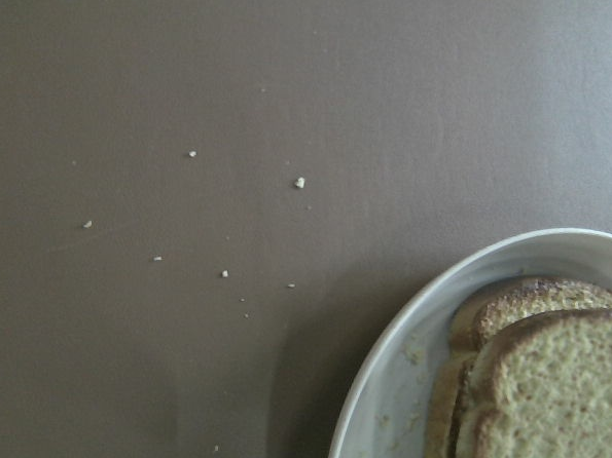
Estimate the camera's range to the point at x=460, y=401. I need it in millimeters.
The camera is 171 millimeters from the point at x=460, y=401.

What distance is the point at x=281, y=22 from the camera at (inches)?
7.2 inches.

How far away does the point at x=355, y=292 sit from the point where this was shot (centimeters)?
It's 18.9 centimeters away.

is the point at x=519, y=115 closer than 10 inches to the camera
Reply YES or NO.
YES

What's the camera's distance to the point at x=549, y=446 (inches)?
Looks like 6.3 inches.

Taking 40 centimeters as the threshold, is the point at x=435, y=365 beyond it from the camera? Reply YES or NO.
NO

